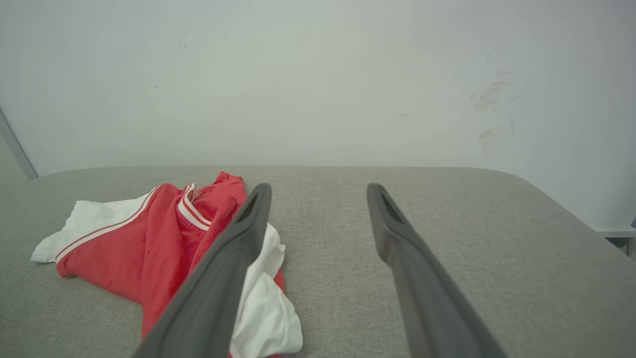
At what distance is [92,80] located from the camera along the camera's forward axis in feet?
2.102

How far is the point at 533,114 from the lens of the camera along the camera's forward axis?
56.7cm

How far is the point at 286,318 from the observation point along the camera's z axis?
0.179m

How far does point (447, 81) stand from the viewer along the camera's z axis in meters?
0.557

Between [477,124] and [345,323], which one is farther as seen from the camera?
[477,124]

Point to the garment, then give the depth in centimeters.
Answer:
(149, 238), 26.9 centimeters

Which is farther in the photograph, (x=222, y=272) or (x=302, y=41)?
(x=302, y=41)

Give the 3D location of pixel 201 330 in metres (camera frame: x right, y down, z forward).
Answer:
(-0.027, 0.036, 0.055)

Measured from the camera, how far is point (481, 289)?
0.752 ft

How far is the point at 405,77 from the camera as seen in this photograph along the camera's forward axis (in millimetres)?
562

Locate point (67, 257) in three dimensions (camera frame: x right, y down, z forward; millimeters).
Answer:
(-276, 90, 254)

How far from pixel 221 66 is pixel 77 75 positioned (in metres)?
0.433

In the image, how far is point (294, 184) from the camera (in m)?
0.419

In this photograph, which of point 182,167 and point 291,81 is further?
point 291,81

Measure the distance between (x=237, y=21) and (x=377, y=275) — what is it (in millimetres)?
602

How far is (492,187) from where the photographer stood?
0.400m

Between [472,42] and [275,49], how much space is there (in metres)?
0.444

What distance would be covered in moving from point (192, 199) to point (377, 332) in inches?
10.67

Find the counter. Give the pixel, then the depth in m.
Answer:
(472, 238), 0.290 m
